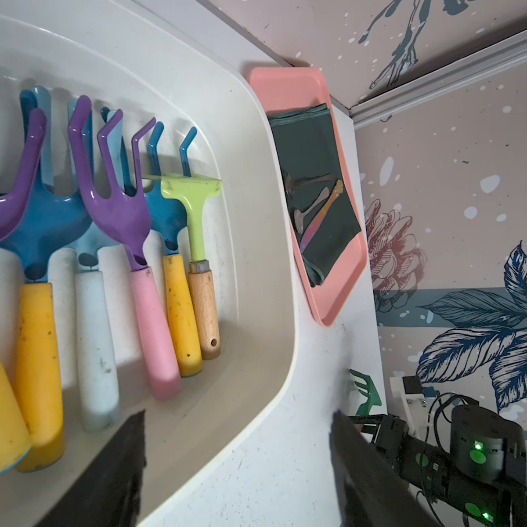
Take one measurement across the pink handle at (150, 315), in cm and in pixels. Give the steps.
Actual size ≈ 10.0 cm
Opposite edges: (141, 269), (168, 398)
Apparent size = sqrt((168 - 141)^2 + (398 - 269)^2) = 132 px
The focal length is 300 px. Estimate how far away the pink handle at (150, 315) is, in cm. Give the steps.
Depth = focal length * actual size / apparent size = 300 * 10.0 / 132 = 22.7 cm
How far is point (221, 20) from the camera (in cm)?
40.7
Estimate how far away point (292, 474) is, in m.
0.391
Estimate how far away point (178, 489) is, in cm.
17.4
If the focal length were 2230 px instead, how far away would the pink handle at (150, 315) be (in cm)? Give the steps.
Depth = focal length * actual size / apparent size = 2230 * 10.0 / 132 = 168.9 cm
